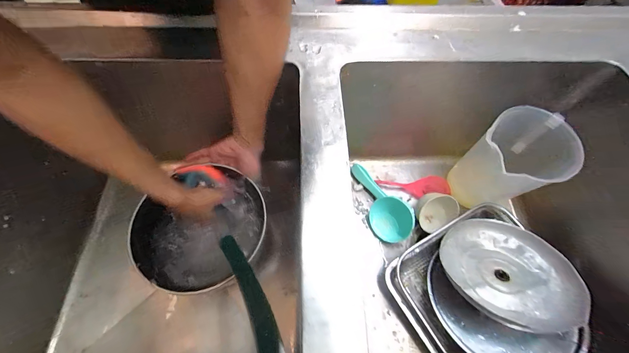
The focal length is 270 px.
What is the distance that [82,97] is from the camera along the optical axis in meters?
0.31

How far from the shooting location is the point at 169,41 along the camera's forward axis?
0.49 m

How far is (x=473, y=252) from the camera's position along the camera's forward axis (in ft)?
1.77

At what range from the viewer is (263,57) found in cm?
33.5

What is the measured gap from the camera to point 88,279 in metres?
0.53

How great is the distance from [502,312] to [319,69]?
1.662 ft

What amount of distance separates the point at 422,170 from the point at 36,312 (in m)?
0.80

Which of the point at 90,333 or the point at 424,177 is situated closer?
the point at 90,333

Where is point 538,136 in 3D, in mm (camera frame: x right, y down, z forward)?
(435, -78, 514)

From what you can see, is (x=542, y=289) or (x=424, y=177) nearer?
(x=542, y=289)

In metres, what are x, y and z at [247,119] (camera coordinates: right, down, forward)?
(-0.105, -0.089, 0.415)

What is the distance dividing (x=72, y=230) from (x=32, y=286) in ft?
0.37

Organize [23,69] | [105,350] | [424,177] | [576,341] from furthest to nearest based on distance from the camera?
1. [424,177]
2. [105,350]
3. [576,341]
4. [23,69]

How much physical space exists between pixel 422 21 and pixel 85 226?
0.90 metres

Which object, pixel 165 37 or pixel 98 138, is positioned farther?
pixel 165 37

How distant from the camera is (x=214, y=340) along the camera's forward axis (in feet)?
1.61

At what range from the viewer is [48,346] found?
17.93 inches

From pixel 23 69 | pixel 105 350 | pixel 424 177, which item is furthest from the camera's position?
pixel 424 177

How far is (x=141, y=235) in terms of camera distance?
475mm

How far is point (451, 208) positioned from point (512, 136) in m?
0.20

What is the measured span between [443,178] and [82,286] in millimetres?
801

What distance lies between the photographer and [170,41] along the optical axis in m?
0.49

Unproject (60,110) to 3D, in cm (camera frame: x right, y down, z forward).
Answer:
(-28.5, -7.4, 29.7)
